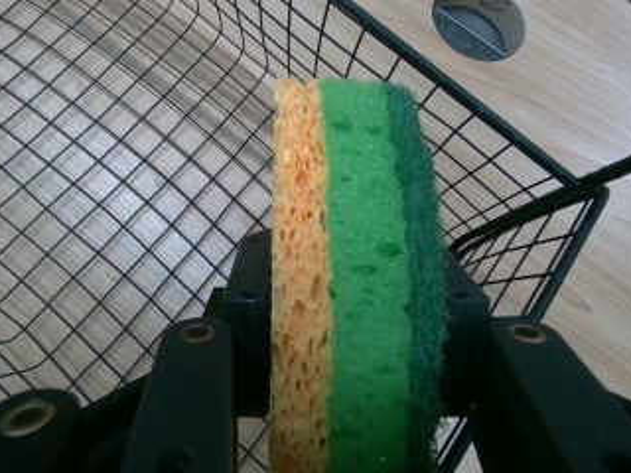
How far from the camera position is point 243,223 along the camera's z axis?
171mm

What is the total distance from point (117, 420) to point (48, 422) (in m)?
0.012

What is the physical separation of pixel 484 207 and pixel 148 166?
14.3cm

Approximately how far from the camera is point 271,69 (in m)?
0.191

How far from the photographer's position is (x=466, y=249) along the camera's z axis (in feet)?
0.580

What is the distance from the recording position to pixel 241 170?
0.580ft

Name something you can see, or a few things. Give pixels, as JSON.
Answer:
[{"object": "sponge", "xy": [357, 276]}]

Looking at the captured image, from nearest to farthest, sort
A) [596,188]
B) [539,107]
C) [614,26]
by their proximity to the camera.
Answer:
[596,188] → [539,107] → [614,26]

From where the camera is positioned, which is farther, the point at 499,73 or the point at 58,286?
the point at 499,73

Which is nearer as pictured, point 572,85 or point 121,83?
point 121,83

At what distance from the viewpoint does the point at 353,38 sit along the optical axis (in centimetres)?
20.2

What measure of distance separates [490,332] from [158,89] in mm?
164

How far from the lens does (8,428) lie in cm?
5.3

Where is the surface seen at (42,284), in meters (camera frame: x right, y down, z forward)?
(-0.101, 0.018, 0.153)

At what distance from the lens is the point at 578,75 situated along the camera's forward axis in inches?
8.61

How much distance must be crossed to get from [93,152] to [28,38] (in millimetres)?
61

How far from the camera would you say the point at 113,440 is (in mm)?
63

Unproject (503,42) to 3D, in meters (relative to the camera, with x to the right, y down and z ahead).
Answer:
(0.100, -0.103, 0.230)
